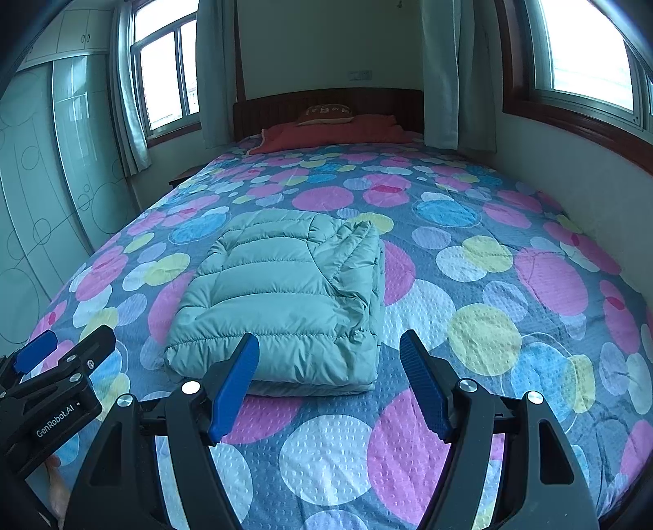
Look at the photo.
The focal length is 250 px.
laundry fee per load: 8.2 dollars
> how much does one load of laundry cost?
8.2 dollars
> Check which of the jacket located at <285, 294> and the bedspread located at <489, 285> is farther from the camera.
The bedspread
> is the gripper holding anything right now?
no, its jaws are open and empty.
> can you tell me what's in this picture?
a bedroom seen from a gripper camera, with a folded puffy pale green item lying on a bed covered in colourful dots, plus curtained windows and a wardrobe.
> Find the depth of pixel <367, 484>. (in cm) Roughly is fine.
15 centimetres
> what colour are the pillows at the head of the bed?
they're red or reddish-orange.
